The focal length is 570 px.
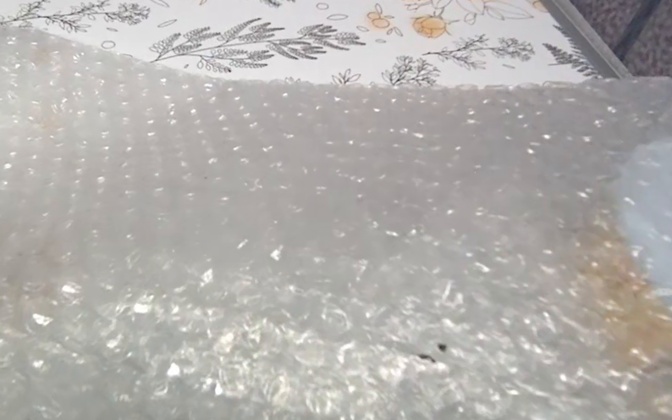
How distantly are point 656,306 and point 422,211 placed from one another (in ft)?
0.193

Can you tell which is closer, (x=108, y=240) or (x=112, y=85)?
(x=108, y=240)

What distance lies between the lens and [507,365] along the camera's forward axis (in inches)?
6.11

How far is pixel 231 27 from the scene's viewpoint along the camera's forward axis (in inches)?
11.29

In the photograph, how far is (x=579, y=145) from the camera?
187 millimetres

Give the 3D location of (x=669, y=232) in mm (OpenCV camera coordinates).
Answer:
(83, 4, 169)

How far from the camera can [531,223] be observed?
17.3 cm

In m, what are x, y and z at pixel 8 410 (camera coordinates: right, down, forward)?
(-0.096, 0.055, 0.156)

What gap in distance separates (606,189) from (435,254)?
0.049 metres

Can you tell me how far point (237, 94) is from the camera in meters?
0.240

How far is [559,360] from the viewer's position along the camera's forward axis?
0.155 m

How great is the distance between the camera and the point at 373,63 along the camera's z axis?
289 mm

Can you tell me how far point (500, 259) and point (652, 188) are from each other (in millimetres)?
45

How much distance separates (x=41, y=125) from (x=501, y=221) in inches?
6.97

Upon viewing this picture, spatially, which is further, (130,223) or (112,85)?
(112,85)

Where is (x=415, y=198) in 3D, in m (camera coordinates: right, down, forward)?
(0.023, -0.004, 0.184)

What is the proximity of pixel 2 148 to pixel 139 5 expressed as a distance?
0.114 metres

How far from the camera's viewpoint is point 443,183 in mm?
184

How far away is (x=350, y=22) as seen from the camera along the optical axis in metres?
0.306

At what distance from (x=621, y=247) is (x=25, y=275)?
0.178 meters
